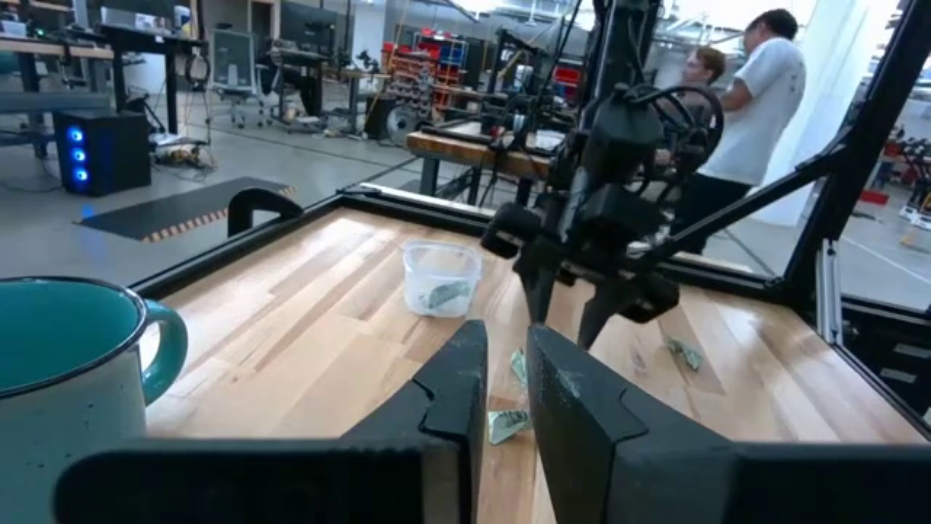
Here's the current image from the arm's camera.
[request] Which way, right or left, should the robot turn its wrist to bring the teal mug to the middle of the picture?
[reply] Left.
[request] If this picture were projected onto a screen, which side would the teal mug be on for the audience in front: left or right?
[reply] Left.
